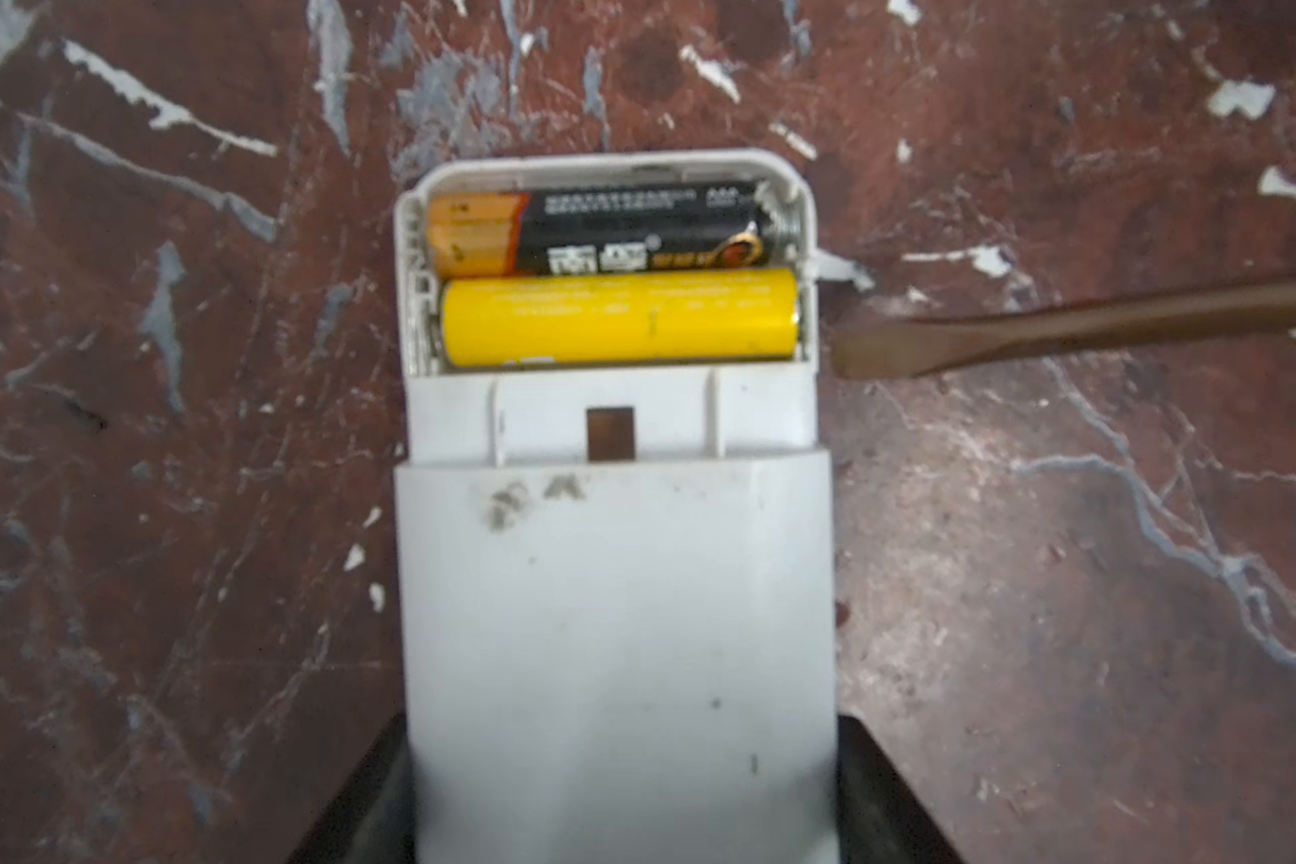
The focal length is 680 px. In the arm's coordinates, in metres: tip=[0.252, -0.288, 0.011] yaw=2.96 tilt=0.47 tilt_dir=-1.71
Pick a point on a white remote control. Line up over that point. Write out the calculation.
White remote control: at (617, 605)
Going straight down, the gripper lands at: (632, 763)
Gap right in the picture ≈ -0.001 m
Gap up in the picture ≈ 0.024 m
Picture right, in the arm's axes = (cos(yaw), sin(yaw)) = (cos(2.96), sin(2.96)) = (-0.984, 0.181)
Picture up, in the arm's axes = (-sin(yaw), cos(yaw)) = (-0.181, -0.984)
Move = gap right × picture right + gap up × picture up = -0.001 × (-0.984, 0.181) + 0.024 × (-0.181, -0.984) = (-0.003, -0.024) m
New position = tip + move = (0.252, -0.288) + (-0.003, -0.024) = (0.249, -0.312) m
Distance to move = √((-0.003)² + (-0.024)²) = 0.024 m
Lined up already (within 0.02 m)? 0.024 ≥ 0.02, so no
